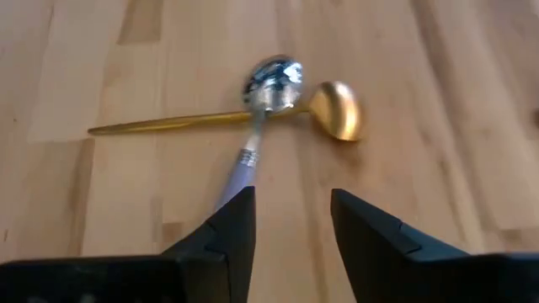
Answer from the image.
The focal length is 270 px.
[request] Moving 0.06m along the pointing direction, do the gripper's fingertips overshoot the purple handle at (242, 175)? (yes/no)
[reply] Yes
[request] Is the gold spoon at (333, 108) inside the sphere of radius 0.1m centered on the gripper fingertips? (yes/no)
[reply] Yes
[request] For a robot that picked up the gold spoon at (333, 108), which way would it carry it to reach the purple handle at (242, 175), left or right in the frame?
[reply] Left
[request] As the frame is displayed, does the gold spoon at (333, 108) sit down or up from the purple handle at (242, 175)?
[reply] Up
